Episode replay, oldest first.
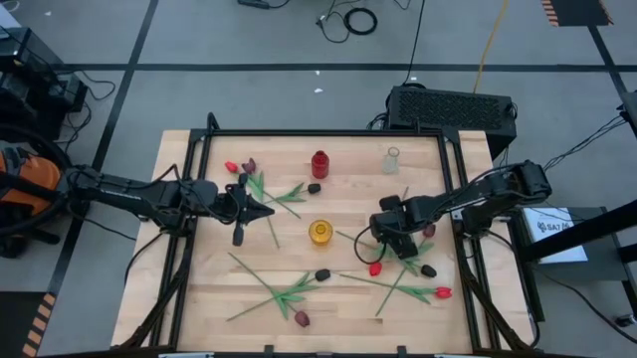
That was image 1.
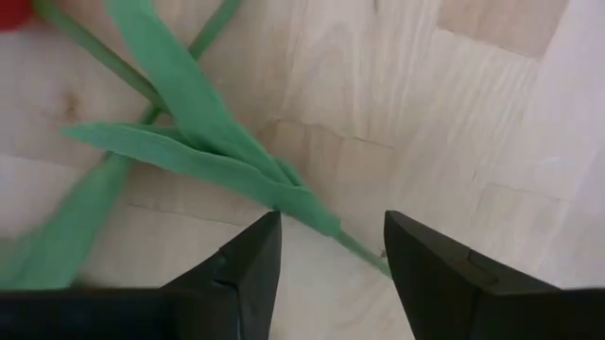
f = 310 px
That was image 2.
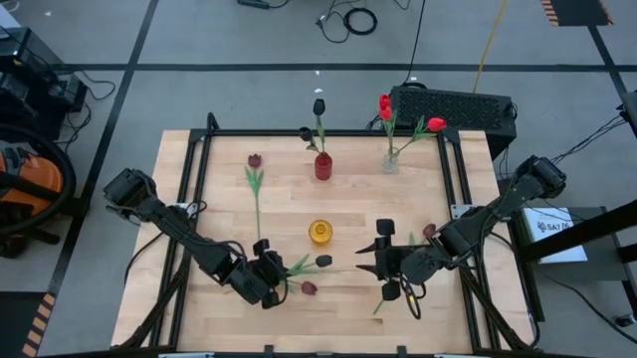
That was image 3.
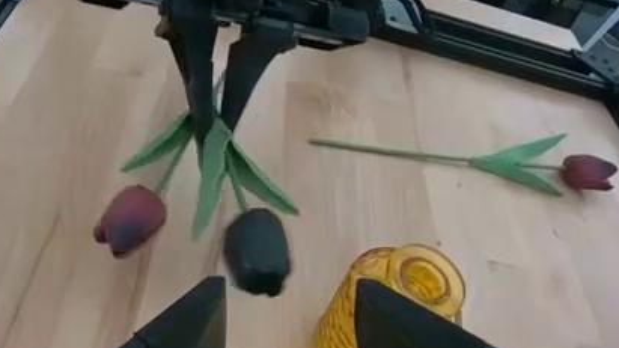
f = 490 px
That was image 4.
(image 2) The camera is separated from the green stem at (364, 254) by 5.3in.
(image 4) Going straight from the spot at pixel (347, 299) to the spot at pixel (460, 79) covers 16.8in.
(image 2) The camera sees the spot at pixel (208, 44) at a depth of 4.0in.
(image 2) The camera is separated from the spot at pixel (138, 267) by 4.8in.
